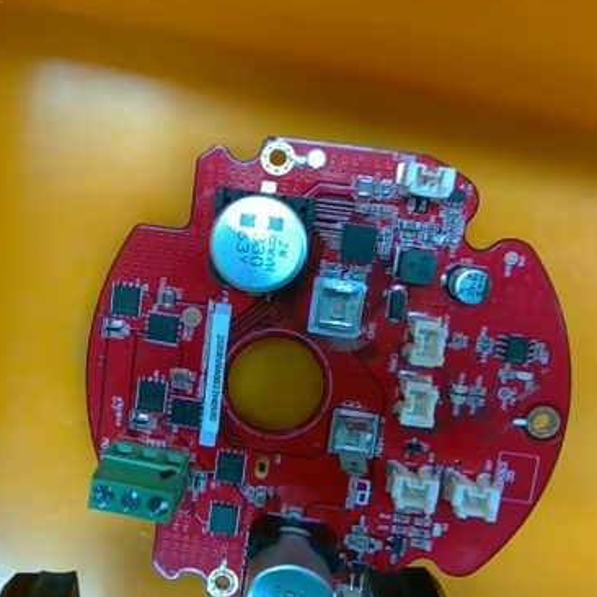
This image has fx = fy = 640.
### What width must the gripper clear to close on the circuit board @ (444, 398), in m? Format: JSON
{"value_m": 0.090}

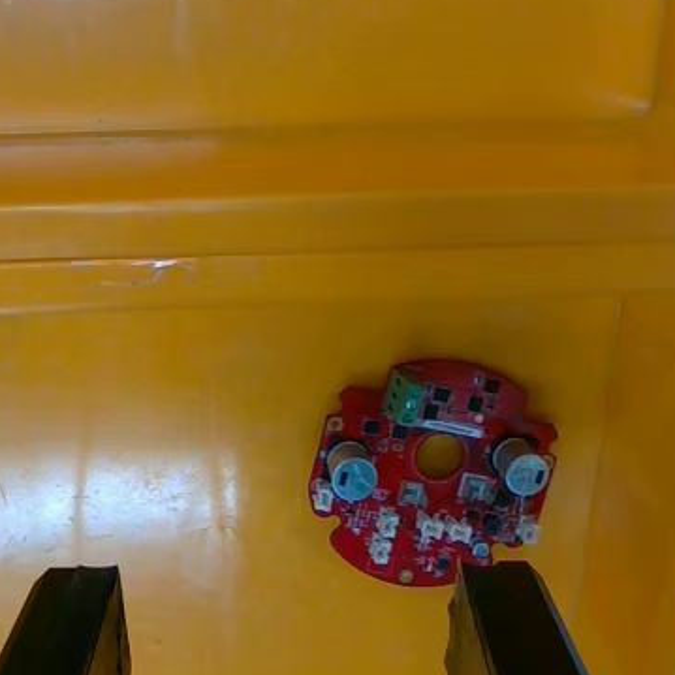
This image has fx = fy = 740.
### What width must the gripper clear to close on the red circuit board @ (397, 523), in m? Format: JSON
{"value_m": 0.089}

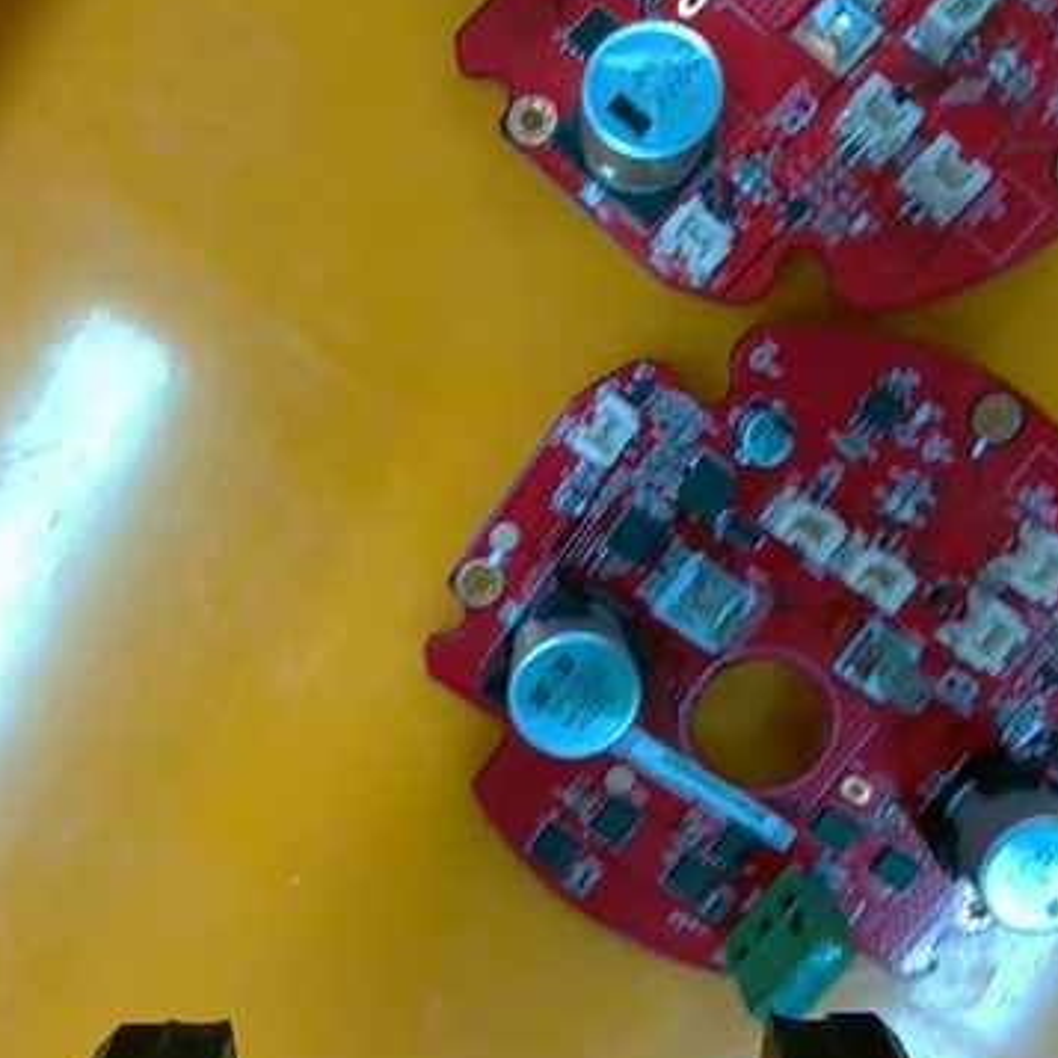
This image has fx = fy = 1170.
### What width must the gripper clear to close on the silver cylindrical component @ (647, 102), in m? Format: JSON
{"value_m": 0.015}

